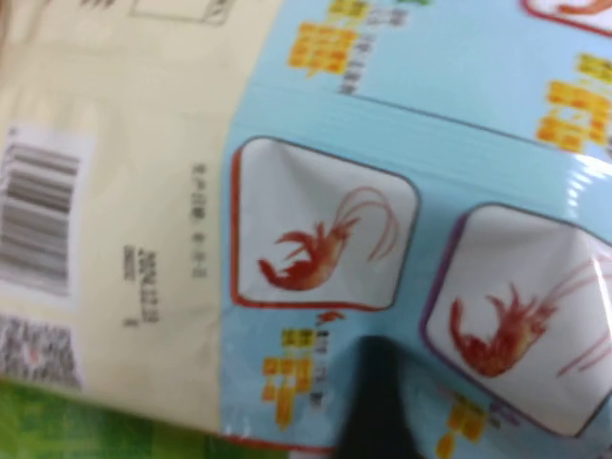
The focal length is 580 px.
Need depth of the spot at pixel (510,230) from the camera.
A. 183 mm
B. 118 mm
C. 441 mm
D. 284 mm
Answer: B. 118 mm
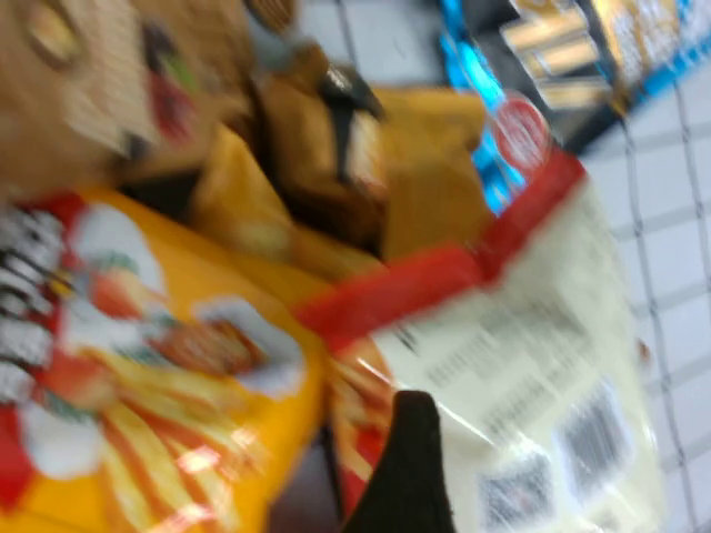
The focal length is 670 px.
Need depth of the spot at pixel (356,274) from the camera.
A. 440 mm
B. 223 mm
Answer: B. 223 mm
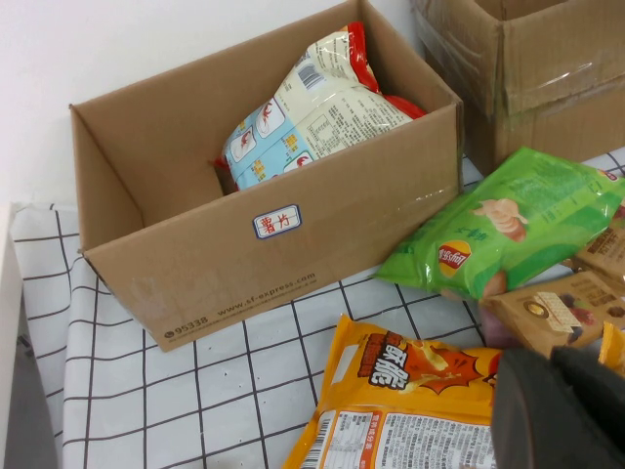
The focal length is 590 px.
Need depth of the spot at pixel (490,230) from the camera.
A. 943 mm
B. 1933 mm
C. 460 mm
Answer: C. 460 mm
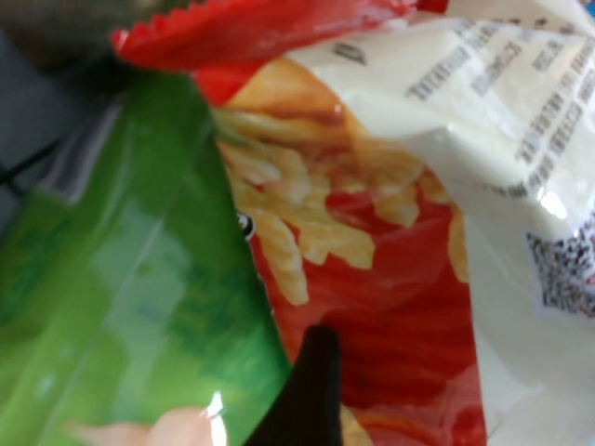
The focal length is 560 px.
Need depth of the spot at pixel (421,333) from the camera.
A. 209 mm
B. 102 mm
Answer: B. 102 mm
